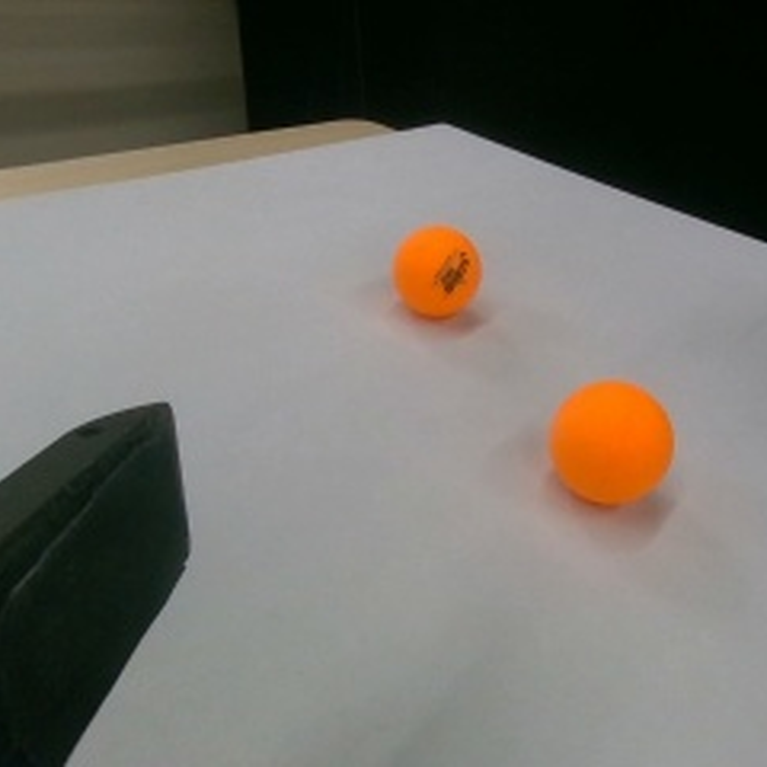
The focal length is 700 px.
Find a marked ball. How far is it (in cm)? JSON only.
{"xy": [436, 273], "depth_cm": 29.6}
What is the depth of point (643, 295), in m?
0.371
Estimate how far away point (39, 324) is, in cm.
27.5
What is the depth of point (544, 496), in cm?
23.4
